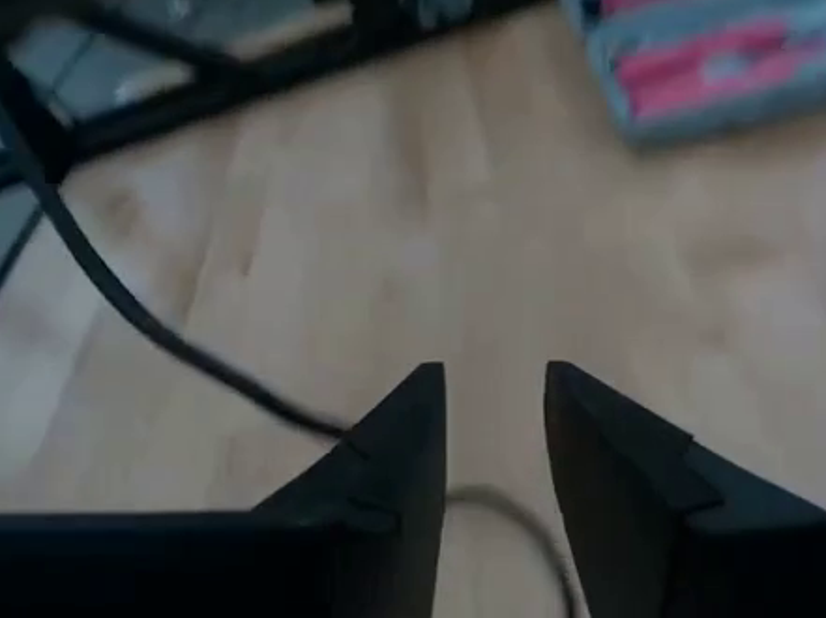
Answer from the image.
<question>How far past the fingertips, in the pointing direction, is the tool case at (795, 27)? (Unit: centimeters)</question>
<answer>~31.7 cm</answer>
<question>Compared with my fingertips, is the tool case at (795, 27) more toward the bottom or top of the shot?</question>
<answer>top</answer>
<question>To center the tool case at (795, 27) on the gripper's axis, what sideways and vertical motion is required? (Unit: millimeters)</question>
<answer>right: 212 mm / up: 74 mm</answer>
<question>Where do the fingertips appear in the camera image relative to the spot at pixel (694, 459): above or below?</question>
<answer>above</answer>
